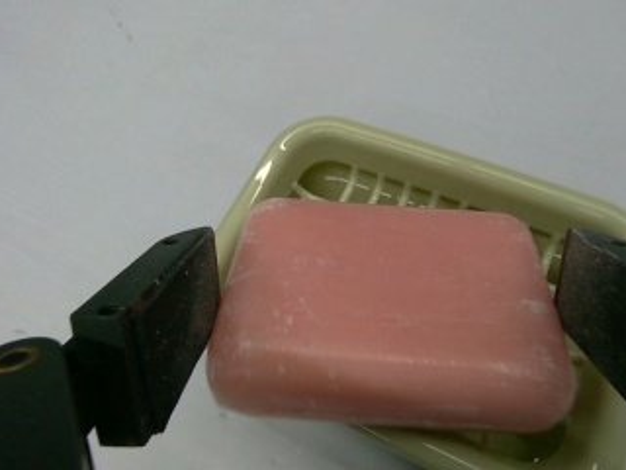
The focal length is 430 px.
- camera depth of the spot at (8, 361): 6.6 cm
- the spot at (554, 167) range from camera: 15.6 cm
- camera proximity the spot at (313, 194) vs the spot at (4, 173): the spot at (313, 194)
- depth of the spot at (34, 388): 5.8 cm
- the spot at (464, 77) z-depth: 18.1 cm
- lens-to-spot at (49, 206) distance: 19.6 cm
